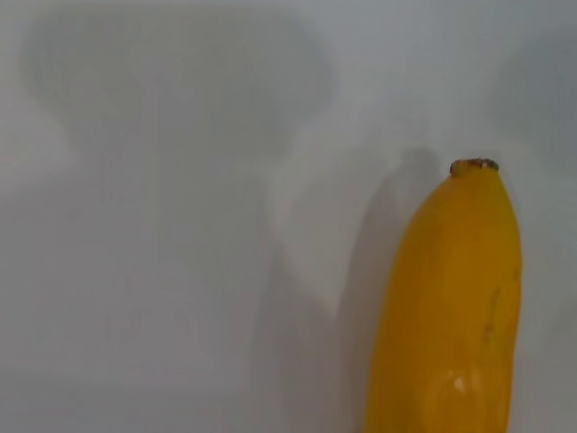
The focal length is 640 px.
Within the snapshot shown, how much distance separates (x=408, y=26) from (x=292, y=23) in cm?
4.7

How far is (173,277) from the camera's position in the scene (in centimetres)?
22.8

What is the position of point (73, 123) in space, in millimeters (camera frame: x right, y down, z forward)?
(-77, -33, 228)

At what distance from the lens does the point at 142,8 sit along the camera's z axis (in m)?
0.24

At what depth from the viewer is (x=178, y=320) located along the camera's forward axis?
22.6 centimetres

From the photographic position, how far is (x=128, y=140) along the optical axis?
0.23 metres

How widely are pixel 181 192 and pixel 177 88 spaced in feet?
0.13

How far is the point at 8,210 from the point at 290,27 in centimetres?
12.3

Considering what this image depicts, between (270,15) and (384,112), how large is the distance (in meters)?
0.06

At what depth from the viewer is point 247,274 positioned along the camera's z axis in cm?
23.2

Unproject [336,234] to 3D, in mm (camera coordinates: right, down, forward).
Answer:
(18, 7, 240)

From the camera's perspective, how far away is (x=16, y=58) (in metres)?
0.23

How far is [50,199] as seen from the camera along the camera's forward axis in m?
0.22

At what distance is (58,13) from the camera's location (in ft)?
0.76

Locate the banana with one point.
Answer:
(451,313)
